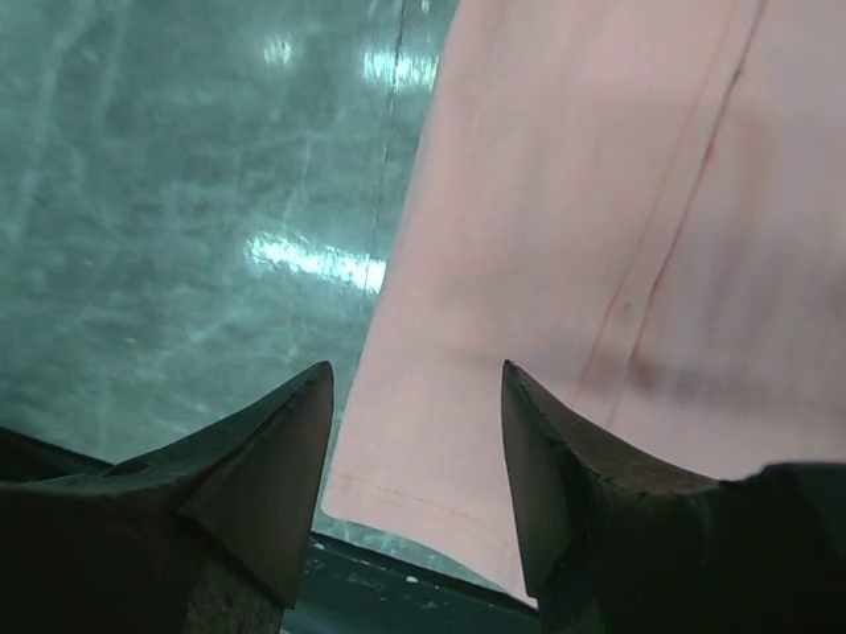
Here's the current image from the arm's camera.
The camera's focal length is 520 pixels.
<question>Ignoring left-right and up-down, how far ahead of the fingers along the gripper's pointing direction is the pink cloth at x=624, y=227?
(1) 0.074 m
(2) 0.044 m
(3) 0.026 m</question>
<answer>1</answer>
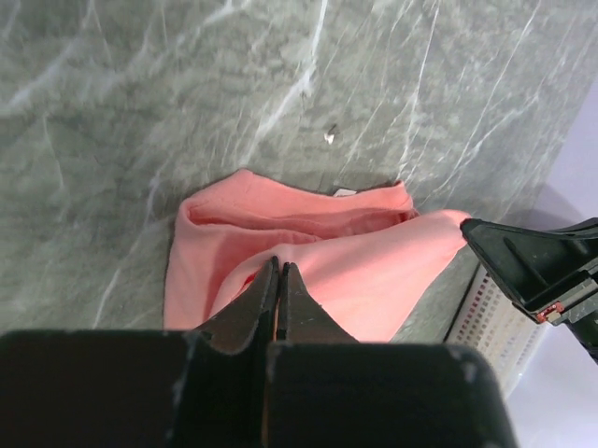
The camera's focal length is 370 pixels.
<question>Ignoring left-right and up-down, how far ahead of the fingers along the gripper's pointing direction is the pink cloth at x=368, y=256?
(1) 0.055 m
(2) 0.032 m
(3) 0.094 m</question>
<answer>1</answer>
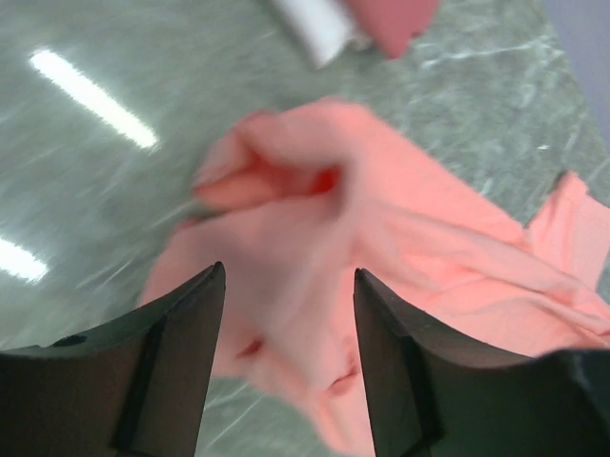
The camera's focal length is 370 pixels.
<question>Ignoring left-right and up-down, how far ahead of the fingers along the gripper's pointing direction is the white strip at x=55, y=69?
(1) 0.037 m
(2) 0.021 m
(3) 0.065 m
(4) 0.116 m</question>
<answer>4</answer>
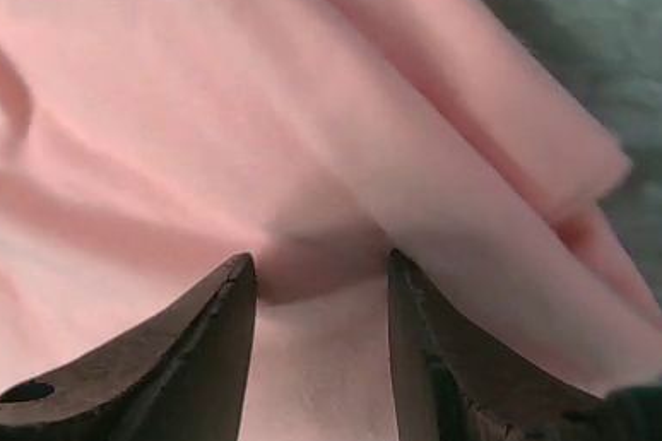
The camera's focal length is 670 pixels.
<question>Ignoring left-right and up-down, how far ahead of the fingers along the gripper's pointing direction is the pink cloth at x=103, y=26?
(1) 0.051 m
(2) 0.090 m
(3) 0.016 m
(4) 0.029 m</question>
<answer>1</answer>
